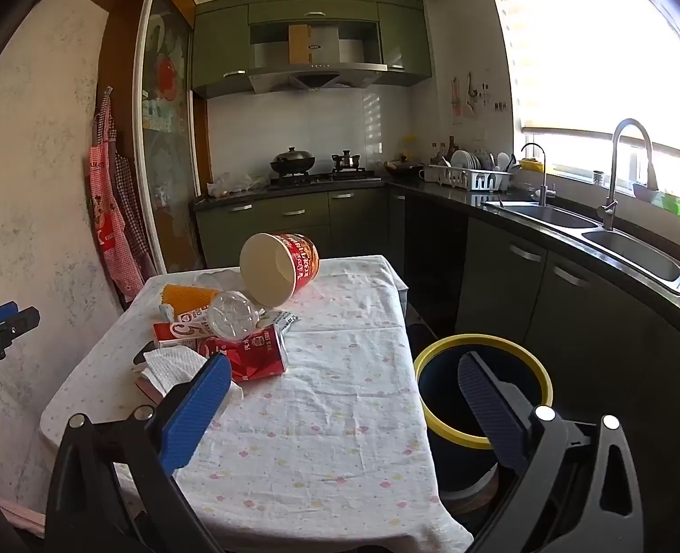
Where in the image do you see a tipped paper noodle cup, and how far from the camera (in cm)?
[278,270], 47.0 cm

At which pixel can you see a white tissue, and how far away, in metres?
[170, 366], 0.248 metres

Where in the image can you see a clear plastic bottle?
(233, 314)

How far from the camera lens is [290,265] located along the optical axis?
18.04 inches

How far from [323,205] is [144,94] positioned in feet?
4.144

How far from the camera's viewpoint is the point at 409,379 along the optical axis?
12.44 inches

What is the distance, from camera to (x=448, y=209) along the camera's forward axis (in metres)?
1.063

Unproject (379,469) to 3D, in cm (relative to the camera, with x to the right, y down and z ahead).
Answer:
(3.7, 18.1, 21.0)

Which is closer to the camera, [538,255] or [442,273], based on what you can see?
[538,255]

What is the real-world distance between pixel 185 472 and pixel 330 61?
2143 mm

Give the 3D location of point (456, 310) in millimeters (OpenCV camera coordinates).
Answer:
(510, 149, 1120)

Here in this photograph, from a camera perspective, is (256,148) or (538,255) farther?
(256,148)

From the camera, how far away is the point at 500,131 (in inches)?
47.88

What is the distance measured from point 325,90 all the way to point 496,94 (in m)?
1.301

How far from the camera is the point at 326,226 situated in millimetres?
1747

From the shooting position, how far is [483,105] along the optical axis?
1279 millimetres

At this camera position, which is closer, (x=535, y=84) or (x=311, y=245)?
(x=311, y=245)

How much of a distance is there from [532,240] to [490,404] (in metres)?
0.748

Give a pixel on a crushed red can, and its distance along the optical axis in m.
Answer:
(253, 355), 0.306 m

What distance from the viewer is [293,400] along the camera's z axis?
29.8 centimetres

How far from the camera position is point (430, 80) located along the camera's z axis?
161.1 centimetres
